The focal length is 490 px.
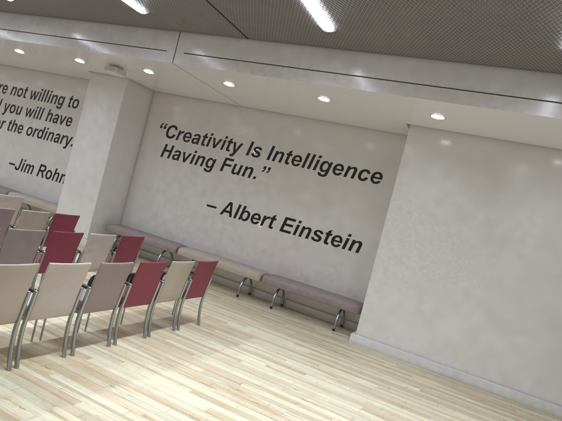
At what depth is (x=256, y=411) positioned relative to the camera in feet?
13.9

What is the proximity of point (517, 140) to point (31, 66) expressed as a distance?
10640 millimetres

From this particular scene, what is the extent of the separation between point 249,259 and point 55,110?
631 cm

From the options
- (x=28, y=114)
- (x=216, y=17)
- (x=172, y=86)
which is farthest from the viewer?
(x=28, y=114)

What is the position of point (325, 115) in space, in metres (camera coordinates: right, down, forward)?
(0.77, -1.67, 8.48)

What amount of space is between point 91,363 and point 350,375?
10.0ft

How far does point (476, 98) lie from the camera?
5.77m

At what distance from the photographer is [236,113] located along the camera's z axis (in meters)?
9.75

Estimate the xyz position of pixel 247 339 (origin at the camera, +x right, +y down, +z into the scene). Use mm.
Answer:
(-430, 1667, 6300)

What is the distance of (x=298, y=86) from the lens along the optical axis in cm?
694

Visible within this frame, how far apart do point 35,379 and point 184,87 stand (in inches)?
261

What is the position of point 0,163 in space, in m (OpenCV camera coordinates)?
(-7.05, -1.19, 12.25)

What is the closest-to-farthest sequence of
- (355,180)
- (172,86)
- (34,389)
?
(34,389) < (355,180) < (172,86)

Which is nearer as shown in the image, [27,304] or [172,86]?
[27,304]

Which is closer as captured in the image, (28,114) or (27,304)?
(27,304)

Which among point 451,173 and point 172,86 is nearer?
point 451,173

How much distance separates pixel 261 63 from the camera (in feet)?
22.8

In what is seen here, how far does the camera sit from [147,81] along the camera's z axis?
31.7 feet

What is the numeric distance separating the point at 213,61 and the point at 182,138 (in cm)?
323

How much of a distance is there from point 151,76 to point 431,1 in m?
5.86

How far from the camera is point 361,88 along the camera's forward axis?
20.7 ft

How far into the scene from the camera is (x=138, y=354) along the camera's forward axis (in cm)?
485

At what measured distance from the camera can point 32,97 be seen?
12.0 meters
